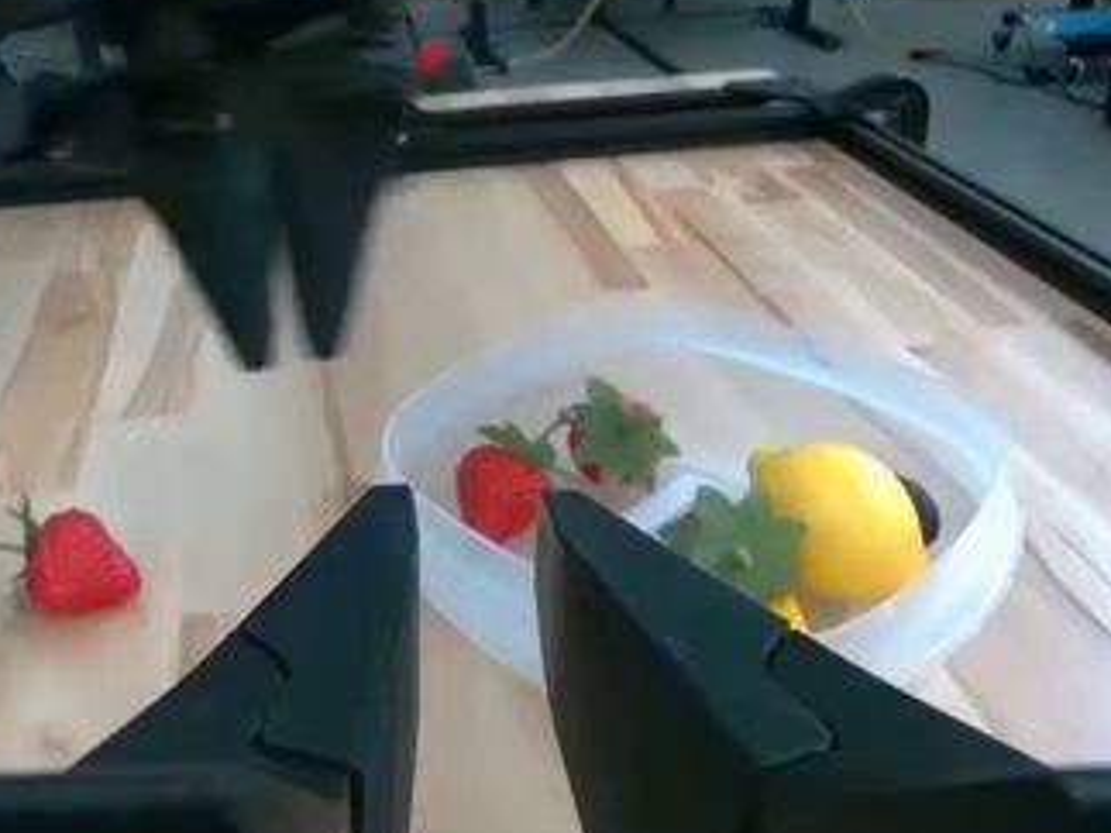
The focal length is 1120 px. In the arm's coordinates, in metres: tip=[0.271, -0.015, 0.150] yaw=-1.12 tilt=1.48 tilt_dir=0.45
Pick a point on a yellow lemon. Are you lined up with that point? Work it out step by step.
Yellow lemon: pixel (840, 518)
Going straight down, the gripper lands: below the picture
Offset right in the picture ~ 0.108 m
Offset up in the picture ~ 0.173 m
Picture right, in the arm's axes = (cos(yaw), sin(yaw)) = (cos(-1.12), sin(-1.12)) = (0.436, -0.900)
Picture up, in the arm's axes = (-sin(yaw), cos(yaw)) = (0.900, 0.436)
Move = offset right * picture right + offset up * picture up = 0.108 * (0.436, -0.900) + 0.173 * (0.900, 0.436) = (0.203, -0.022) m
Goal = tip + move = (0.271, -0.015) + (0.203, -0.022) = (0.474, -0.037) m
Length of the move = sqrt(0.203**2 + (-0.022)**2) = 0.204 m
Lined up (within 0.02 m)? 0.204 >= 0.02, so no
